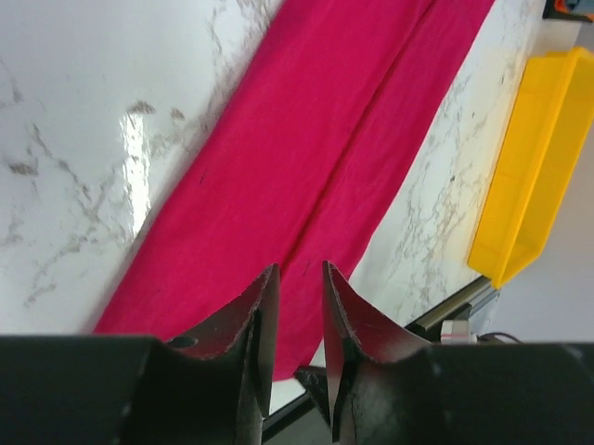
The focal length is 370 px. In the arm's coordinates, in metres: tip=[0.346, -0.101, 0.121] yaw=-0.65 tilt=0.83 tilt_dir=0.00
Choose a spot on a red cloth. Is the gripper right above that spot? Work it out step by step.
Red cloth: at (316, 140)
Spot straight below the gripper: (185, 202)
Offset right in the image ≈ 0.110 m
Offset up in the image ≈ 0.024 m
Image right, in the arm's axes = (cos(yaw), sin(yaw)) = (cos(-0.65), sin(-0.65)) = (0.796, -0.605)
Image up, in the arm's axes = (-sin(yaw), cos(yaw)) = (0.605, 0.796)
Move = offset right * image right + offset up * image up = 0.110 * (0.796, -0.605) + 0.024 * (0.605, 0.796) = (0.102, -0.047) m
Goal = tip + move = (0.346, -0.101) + (0.102, -0.047) = (0.448, -0.148) m
Length of the move = sqrt(0.102^2 + (-0.047)^2) = 0.112 m
Lined up (within 0.02 m)? 0.112 >= 0.02, so no
